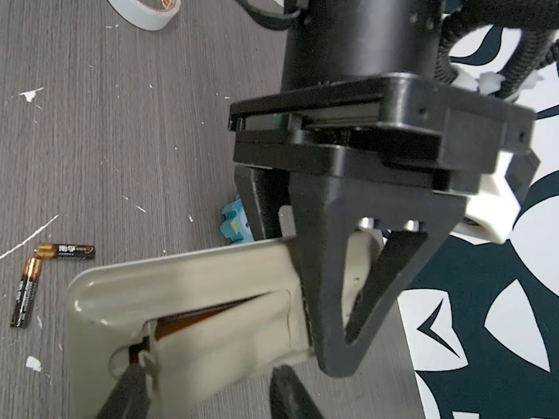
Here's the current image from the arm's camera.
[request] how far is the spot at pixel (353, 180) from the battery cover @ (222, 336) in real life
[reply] 0.065 m.
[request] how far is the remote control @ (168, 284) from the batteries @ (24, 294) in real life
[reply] 0.171 m.
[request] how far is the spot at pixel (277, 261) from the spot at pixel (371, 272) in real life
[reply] 0.043 m.
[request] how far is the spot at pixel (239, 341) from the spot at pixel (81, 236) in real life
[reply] 0.197 m.
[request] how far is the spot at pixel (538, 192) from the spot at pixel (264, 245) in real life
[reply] 0.619 m.
